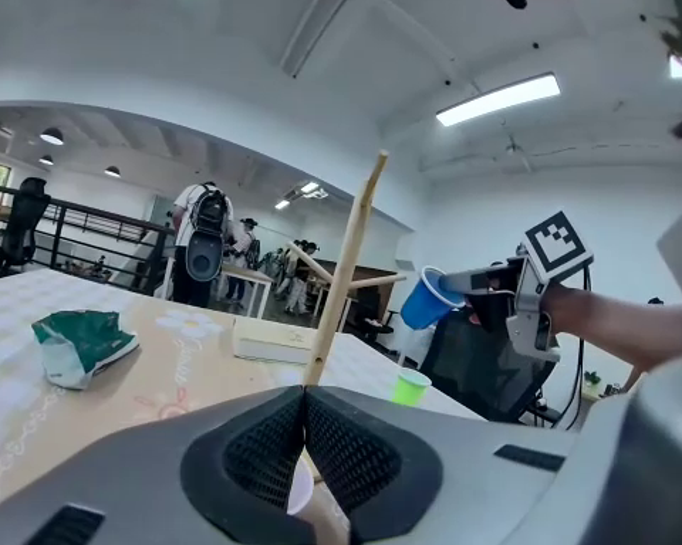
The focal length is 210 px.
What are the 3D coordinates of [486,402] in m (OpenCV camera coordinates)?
(0.559, 0.466, 0.669)

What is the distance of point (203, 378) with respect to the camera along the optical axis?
283 millimetres

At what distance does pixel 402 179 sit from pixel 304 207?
2579 mm

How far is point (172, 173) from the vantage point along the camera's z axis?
3365 mm

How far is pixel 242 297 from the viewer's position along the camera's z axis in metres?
3.628

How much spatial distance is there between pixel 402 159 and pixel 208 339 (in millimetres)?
4005

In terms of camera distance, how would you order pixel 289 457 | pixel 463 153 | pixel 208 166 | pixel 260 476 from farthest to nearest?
pixel 208 166, pixel 463 153, pixel 289 457, pixel 260 476

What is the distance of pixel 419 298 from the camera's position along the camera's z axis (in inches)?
12.08

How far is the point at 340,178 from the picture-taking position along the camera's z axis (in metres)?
2.971

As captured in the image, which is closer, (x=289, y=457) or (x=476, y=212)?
(x=289, y=457)

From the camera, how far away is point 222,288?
349.3cm

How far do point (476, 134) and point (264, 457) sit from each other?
3807 millimetres

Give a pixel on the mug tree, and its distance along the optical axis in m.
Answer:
(344, 263), 0.241 m

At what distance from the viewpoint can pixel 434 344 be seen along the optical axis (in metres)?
0.950

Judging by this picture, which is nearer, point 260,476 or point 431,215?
point 260,476

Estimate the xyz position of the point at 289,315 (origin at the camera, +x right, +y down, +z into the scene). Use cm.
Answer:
(-101.0, 85.9, 408.7)

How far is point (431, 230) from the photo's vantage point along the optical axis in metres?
3.794

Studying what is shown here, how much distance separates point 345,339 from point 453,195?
12.355 feet
